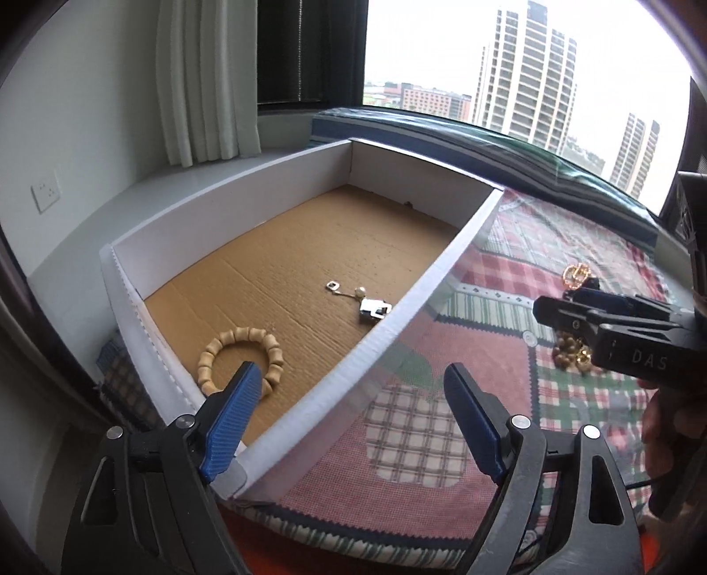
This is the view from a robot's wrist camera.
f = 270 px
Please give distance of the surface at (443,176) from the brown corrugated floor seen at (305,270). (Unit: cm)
27.8 cm

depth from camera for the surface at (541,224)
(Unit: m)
0.502 m

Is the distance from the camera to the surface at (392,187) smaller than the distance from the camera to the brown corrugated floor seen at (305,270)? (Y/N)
N

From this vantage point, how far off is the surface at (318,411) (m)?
0.128 m

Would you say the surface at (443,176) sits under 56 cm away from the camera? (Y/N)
Y

